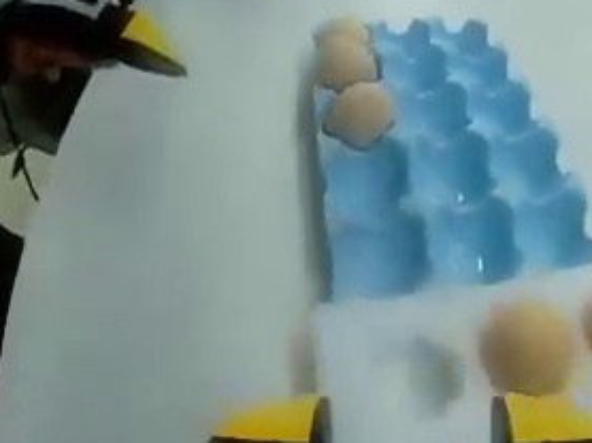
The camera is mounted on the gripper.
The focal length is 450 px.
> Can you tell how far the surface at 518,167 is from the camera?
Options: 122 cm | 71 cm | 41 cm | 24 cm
24 cm
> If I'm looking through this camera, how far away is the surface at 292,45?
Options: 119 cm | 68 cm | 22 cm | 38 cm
38 cm
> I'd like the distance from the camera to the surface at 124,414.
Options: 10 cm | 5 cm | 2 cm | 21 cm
21 cm
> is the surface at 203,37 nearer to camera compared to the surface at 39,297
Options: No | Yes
No
